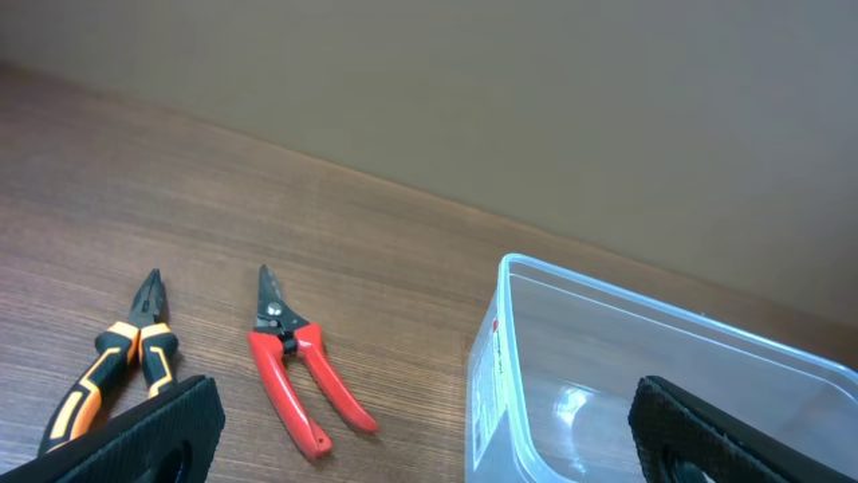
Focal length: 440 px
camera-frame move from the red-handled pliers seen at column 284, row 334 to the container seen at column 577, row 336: 22 cm right, 1 cm down and 4 cm forward
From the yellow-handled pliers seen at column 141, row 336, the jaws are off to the right as seen in the photo.
